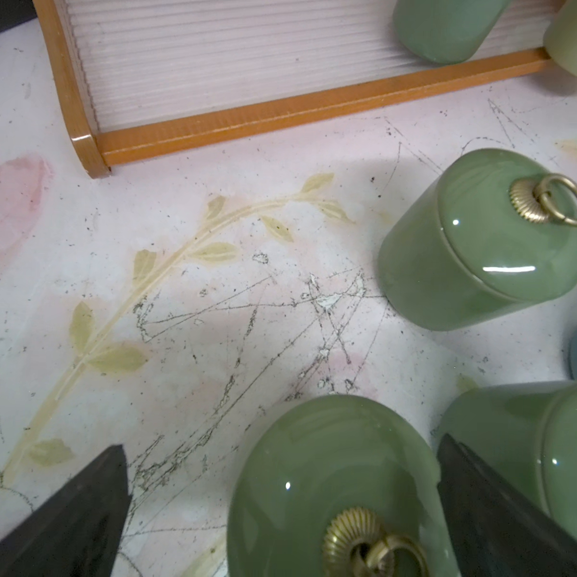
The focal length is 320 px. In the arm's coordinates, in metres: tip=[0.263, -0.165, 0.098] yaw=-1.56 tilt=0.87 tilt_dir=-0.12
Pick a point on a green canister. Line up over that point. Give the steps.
Green canister: at (331, 480)
Spot straight below the gripper: (284, 461)
Gap right in the picture ≈ 0.014 m
Gap up in the picture ≈ -0.004 m
Picture right, in the arm's axes = (cos(yaw), sin(yaw)) = (cos(-1.56), sin(-1.56)) = (0.011, -1.000)
Picture up, in the arm's axes = (-sin(yaw), cos(yaw)) = (1.000, 0.011)
Move = gap right × picture right + gap up × picture up = 0.014 × (0.011, -1.000) + (-0.004) × (1.000, 0.011) = (-0.004, -0.014) m
Target = tip + move = (0.263, -0.165) + (-0.004, -0.014) = (0.259, -0.179) m
Length of the move = √((-0.004)² + (-0.014)²) = 0.015 m
Lined up before the move (within 0.02 m)? 0.015 < 0.02, so yes
